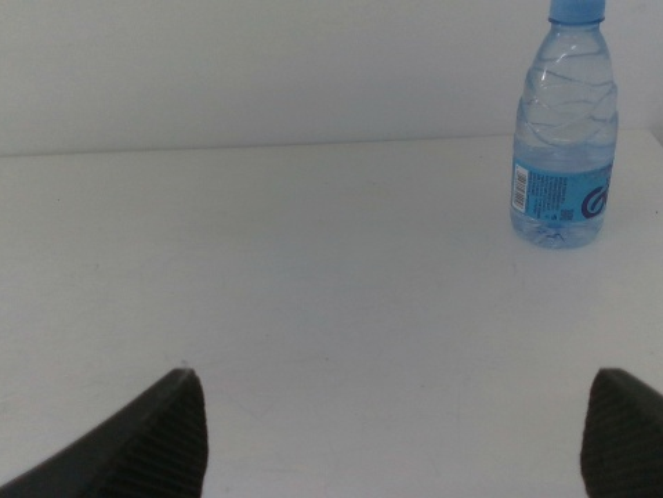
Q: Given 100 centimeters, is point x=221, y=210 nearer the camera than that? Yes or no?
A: Yes
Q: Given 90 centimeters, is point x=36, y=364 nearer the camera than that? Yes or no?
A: Yes
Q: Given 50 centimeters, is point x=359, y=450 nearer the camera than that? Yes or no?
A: Yes
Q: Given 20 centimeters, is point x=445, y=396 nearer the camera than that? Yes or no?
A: No
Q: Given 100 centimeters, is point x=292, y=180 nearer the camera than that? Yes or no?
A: Yes
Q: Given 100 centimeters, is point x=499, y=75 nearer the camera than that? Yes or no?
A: Yes
